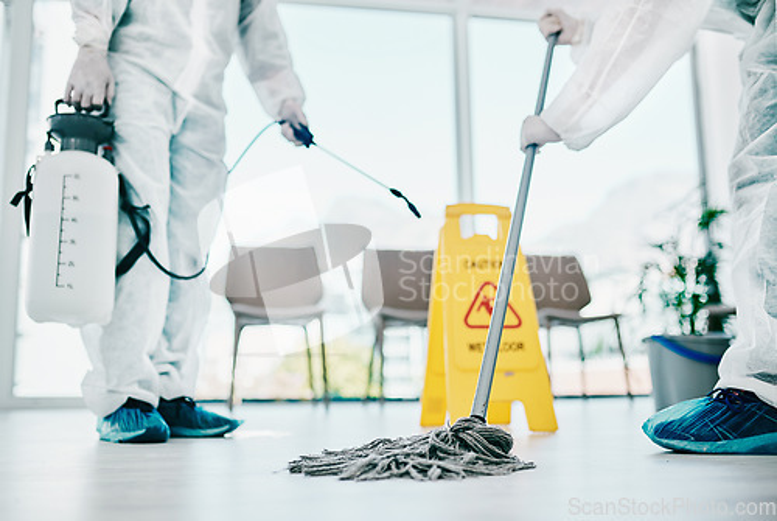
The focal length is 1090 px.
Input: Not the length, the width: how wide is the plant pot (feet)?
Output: 1.1ft
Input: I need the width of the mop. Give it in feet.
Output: 1.8ft
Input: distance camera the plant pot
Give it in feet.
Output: 13.2ft
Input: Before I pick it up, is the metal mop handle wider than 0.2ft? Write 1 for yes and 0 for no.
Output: 0
